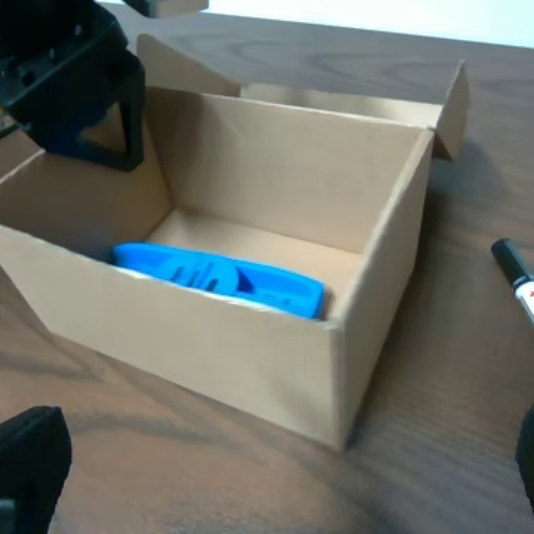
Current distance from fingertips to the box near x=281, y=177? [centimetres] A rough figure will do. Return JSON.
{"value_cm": 22}

